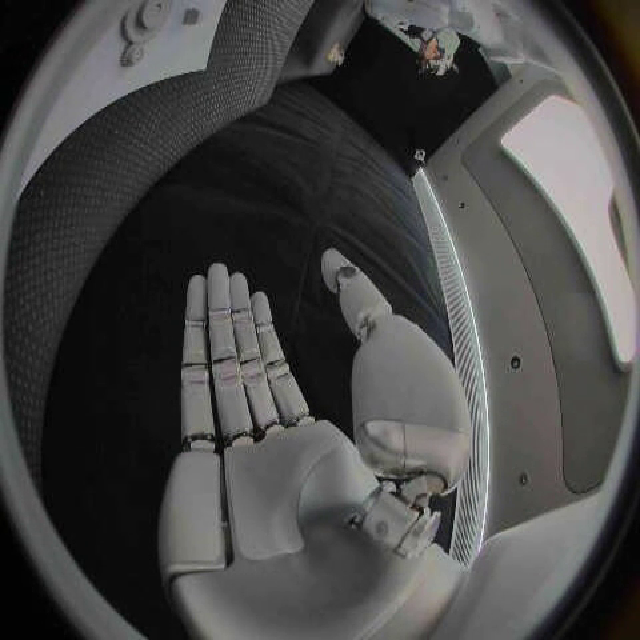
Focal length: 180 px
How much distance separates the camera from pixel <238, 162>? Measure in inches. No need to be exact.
29 inches

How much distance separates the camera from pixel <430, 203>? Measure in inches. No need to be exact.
85 inches

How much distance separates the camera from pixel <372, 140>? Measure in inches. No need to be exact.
77 inches

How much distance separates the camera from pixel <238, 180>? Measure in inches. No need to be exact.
28 inches

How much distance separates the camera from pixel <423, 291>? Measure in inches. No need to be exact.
55 inches

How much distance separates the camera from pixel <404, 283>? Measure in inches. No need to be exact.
49 inches

